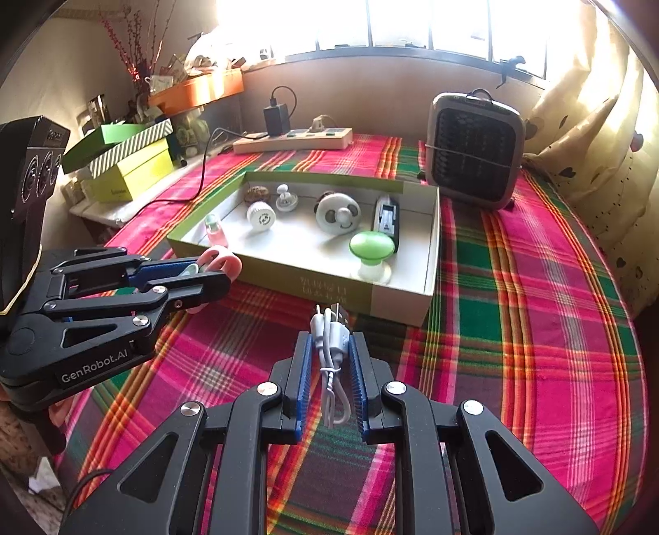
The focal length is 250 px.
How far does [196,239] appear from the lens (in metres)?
0.25

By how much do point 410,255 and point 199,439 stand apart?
0.20 meters

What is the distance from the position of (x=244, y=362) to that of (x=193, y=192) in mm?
329

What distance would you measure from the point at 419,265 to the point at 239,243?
0.17 meters

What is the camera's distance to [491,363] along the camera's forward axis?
0.14 meters

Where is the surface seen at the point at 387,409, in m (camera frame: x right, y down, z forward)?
(0.019, 0.043, 0.072)

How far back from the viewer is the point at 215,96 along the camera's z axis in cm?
46.3

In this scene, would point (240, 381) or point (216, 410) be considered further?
point (240, 381)

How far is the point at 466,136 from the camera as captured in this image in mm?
215

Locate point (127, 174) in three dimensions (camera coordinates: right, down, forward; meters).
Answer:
(-0.421, -0.215, 0.379)

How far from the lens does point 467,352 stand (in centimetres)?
14.8

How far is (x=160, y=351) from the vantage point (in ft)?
0.55

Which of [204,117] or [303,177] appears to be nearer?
[303,177]

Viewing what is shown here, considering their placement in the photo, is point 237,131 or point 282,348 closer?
point 282,348

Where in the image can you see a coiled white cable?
[331, 353]

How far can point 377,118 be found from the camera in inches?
20.10

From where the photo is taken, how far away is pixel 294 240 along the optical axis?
0.24 metres

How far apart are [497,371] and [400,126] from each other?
0.56m
